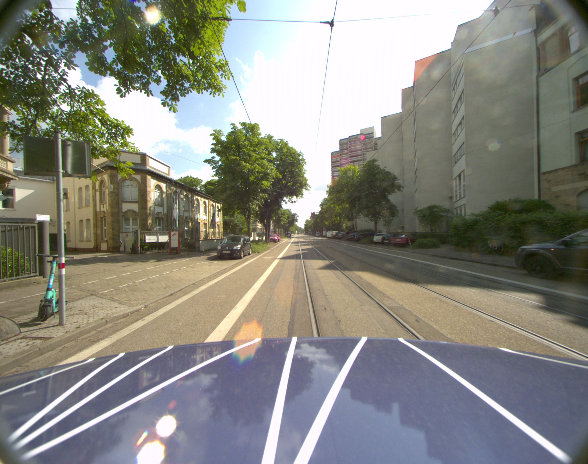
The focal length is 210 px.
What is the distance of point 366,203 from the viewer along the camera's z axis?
28.0 metres

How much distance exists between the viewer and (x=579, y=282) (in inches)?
251

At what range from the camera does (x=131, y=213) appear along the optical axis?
19429mm

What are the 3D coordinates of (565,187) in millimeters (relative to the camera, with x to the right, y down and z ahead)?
(17463, -3028, 13331)

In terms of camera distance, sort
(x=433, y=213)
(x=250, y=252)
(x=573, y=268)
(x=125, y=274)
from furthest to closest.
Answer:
(x=433, y=213), (x=250, y=252), (x=125, y=274), (x=573, y=268)

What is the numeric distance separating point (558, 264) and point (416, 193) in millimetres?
31832

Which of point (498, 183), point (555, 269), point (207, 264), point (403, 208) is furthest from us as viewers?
point (403, 208)

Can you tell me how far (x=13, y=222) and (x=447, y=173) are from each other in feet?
174

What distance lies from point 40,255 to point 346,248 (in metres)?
19.6

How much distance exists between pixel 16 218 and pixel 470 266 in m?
42.4

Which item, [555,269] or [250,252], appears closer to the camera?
[555,269]

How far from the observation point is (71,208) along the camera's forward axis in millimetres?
23983

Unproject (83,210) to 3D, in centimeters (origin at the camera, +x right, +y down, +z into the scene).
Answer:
(-2272, -258, 2216)

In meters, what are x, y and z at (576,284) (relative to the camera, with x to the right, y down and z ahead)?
(8.52, 1.51, 6.25)

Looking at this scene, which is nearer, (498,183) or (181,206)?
(498,183)

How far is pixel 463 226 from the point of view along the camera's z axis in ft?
46.0

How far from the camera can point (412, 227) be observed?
114 ft

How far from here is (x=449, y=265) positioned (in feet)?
33.1

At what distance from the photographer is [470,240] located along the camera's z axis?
13.6m

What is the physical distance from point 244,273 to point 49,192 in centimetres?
3381

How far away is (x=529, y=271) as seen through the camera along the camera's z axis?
663 cm

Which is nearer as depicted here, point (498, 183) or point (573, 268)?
point (573, 268)

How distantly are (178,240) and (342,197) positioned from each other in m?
32.9
